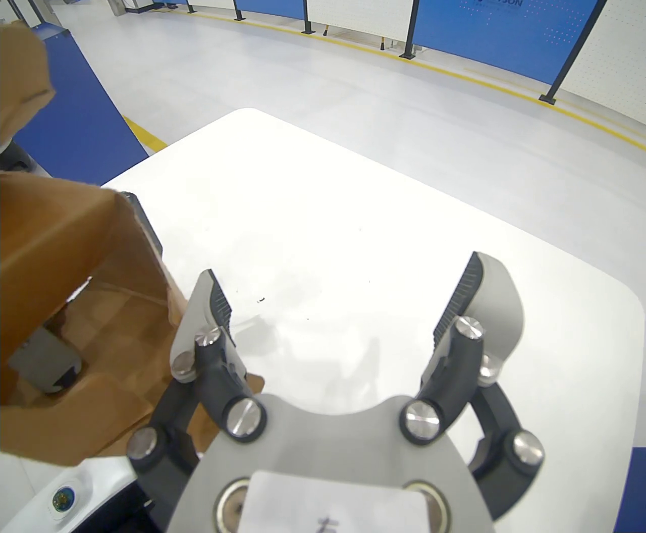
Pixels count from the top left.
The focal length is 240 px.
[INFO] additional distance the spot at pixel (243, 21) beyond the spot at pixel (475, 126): 5 feet
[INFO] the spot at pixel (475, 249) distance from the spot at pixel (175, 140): 7 feet
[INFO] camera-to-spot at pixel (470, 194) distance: 5 feet
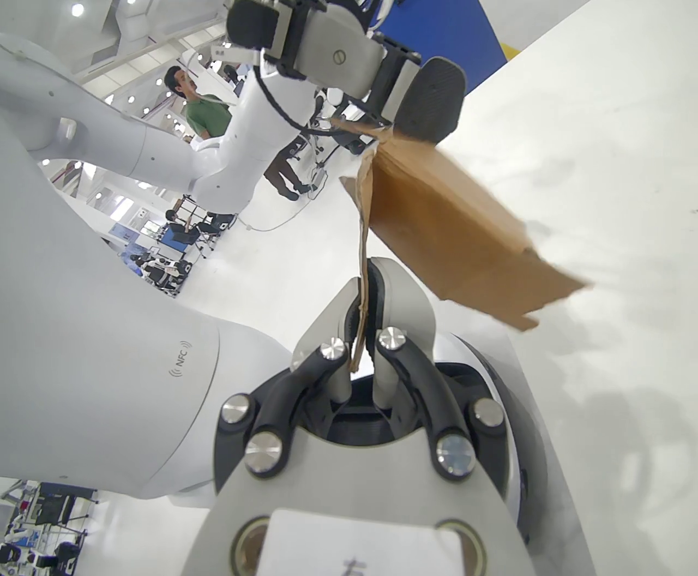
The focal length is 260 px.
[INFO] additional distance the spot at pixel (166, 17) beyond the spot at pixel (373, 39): 14 feet
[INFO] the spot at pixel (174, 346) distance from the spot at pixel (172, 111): 21 feet
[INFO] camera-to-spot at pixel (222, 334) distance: 1 foot
